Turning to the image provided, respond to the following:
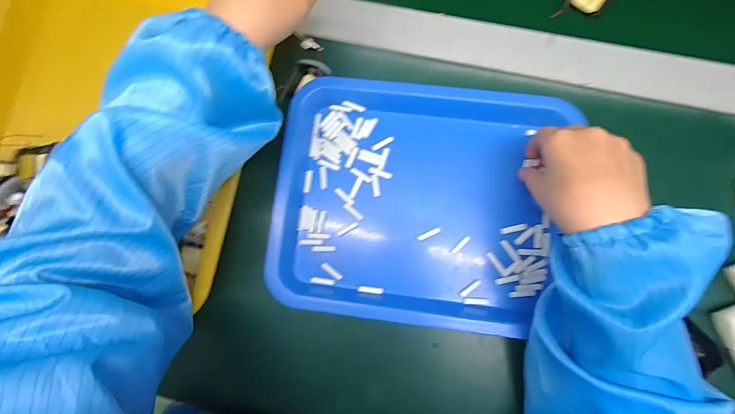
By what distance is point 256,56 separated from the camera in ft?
0.79

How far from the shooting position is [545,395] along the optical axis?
288 millimetres

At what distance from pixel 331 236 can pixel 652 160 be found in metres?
0.34

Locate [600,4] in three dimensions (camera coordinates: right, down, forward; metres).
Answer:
(0.249, -0.216, 0.383)

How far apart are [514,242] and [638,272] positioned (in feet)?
0.43

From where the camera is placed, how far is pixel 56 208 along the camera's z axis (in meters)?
0.22

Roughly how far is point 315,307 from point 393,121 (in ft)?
0.65

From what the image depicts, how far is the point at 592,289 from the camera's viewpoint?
0.23 m

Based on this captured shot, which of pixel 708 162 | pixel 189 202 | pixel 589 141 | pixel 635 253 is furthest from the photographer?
pixel 708 162

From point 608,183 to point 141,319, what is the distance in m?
0.31

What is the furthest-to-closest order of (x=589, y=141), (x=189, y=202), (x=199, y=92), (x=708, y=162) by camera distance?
1. (x=708, y=162)
2. (x=189, y=202)
3. (x=589, y=141)
4. (x=199, y=92)

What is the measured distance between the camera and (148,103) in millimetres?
229

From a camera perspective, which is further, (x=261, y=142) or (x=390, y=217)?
(x=390, y=217)

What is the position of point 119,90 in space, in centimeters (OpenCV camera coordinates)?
(-16.3, -7.6, 23.6)

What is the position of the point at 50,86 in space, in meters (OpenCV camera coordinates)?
(-0.367, -0.140, 0.415)

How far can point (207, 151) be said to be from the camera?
0.25 m

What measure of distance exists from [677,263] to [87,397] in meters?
0.31

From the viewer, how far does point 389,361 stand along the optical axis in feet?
1.24

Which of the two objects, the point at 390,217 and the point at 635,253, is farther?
the point at 390,217

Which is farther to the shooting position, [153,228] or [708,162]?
[708,162]

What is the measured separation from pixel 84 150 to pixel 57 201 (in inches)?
1.37

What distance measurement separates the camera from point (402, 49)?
38.0 cm

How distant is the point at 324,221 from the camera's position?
360 mm
